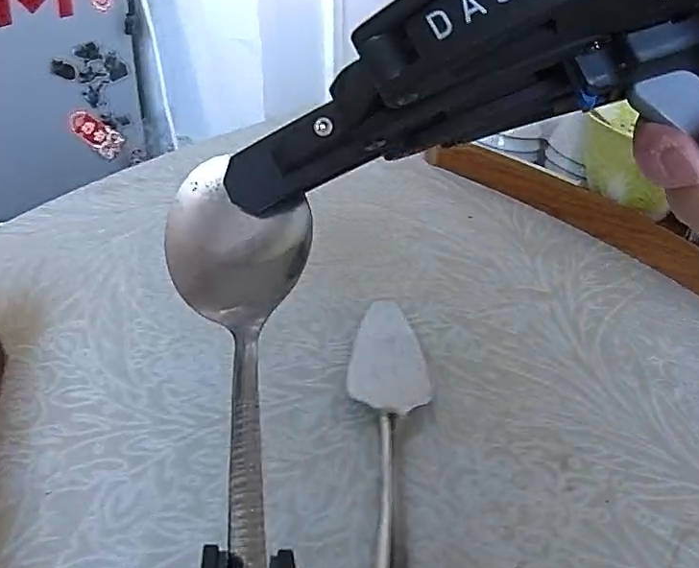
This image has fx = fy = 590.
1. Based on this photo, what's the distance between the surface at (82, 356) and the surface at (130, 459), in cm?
about 7.1cm
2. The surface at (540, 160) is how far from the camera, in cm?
about 46.4cm
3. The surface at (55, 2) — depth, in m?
about 0.740m
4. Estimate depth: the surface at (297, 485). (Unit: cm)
about 19.8cm
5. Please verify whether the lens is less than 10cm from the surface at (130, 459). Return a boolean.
false
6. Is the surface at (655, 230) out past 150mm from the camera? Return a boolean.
true
